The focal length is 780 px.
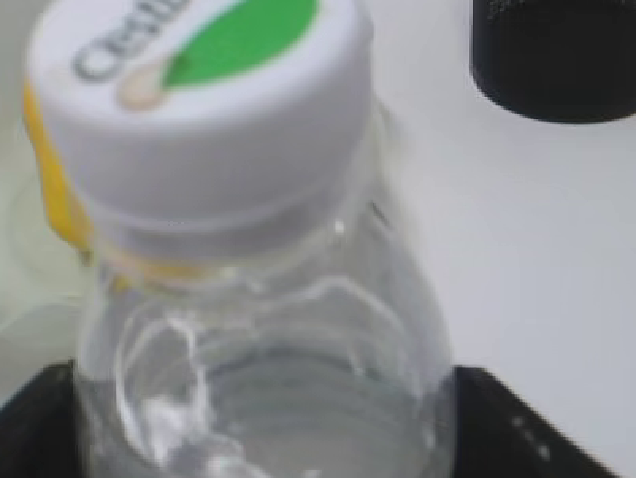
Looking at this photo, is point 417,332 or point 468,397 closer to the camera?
point 468,397

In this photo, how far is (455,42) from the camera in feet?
1.163

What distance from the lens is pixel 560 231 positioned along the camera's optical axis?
0.907ft

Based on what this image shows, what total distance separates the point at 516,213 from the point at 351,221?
0.189 ft

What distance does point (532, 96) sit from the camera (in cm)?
31.0

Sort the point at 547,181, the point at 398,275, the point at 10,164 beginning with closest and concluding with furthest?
the point at 398,275 → the point at 547,181 → the point at 10,164

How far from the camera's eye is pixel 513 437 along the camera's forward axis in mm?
97

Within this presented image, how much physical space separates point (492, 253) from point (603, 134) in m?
0.073

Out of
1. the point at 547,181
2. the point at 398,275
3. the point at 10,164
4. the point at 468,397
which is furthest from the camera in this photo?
the point at 10,164

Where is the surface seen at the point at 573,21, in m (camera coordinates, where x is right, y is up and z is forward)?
(0.090, 0.077, 0.286)

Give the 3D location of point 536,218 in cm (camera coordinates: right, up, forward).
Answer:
(7.6, 0.7, 28.1)

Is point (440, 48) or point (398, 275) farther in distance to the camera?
point (440, 48)

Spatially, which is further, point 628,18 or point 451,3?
point 451,3

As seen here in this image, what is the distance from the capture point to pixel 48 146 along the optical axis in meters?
0.269

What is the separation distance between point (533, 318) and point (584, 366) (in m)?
0.021

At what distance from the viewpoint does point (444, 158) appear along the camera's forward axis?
1.003 ft

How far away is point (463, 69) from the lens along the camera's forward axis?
34.1cm

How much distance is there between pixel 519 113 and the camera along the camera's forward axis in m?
0.318

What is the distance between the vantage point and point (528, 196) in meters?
0.288

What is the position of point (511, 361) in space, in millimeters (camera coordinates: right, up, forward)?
(58, -37, 244)

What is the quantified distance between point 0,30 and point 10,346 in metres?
0.143

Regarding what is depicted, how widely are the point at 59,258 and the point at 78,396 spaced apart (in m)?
0.189

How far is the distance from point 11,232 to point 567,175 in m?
0.212
